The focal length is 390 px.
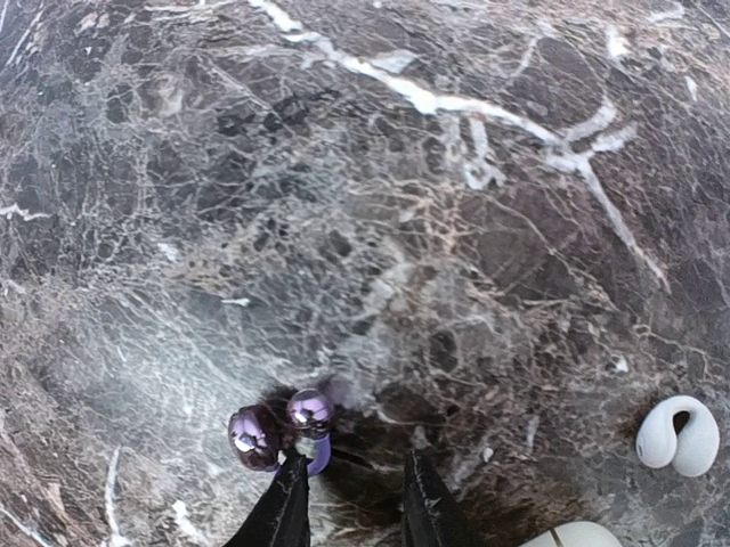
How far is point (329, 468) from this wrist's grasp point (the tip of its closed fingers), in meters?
0.012

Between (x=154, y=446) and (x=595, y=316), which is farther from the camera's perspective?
(x=154, y=446)

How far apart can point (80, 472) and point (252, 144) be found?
146mm

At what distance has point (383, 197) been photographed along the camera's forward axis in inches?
4.04

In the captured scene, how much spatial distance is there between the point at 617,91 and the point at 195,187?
13.5 centimetres

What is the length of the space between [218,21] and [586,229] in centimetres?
14.0

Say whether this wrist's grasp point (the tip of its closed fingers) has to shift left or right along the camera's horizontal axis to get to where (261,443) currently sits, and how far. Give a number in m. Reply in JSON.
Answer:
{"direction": "left", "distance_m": 0.024}

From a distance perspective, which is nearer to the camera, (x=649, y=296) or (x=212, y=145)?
(x=649, y=296)

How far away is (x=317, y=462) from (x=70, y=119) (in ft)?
0.540

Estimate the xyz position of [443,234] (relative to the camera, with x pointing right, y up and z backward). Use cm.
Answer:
(2.3, 1.0, -10.0)

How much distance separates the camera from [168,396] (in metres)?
0.112

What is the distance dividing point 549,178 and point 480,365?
5.4 cm

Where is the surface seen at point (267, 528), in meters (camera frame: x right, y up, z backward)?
(-0.016, -0.048, -0.062)

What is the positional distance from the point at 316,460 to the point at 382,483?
0.065 feet

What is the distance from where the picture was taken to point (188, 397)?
0.361 feet

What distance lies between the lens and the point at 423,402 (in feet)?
0.322

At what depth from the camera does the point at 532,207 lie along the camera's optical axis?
0.096 m

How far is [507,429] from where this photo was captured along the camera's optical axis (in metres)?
0.094

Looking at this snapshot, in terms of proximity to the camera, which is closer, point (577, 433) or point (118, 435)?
point (577, 433)

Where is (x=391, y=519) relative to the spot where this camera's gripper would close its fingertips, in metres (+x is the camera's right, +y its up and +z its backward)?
(0.010, -0.019, -0.004)

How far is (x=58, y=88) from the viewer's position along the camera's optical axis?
13.1 cm

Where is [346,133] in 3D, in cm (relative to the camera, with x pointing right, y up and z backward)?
(-0.2, 4.0, -10.5)

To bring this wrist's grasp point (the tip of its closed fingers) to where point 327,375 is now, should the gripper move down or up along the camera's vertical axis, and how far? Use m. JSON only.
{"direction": "up", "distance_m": 0.025}

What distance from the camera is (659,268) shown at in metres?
0.088

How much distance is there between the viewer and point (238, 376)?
108 mm
